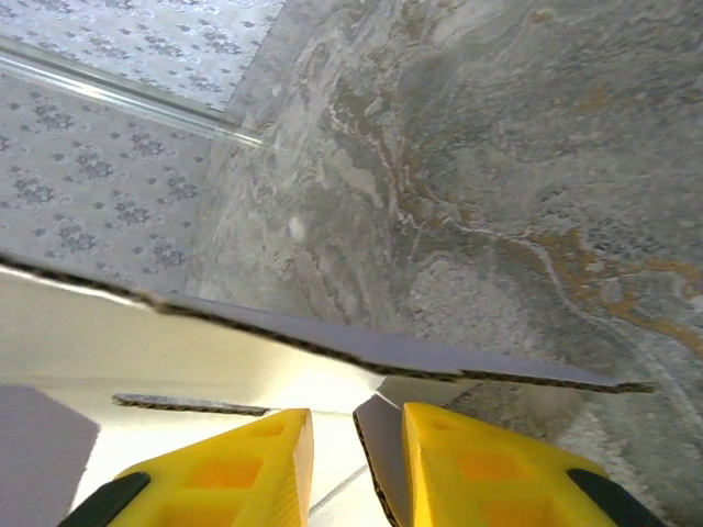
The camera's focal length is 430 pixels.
[request] Am I right that point x=561, y=279 is closer to the camera than point x=495, y=171, or not? (yes/no)
[reply] yes
[request] Point x=593, y=155 and point x=236, y=150: which one is nearer to the camera?
[reply] point x=593, y=155
[request] Estimate the distance from the camera to point x=394, y=193.
[reply] 18.3 cm
[request] Estimate the true distance between point x=561, y=279 and point x=236, y=150.
[reply] 45.9 cm
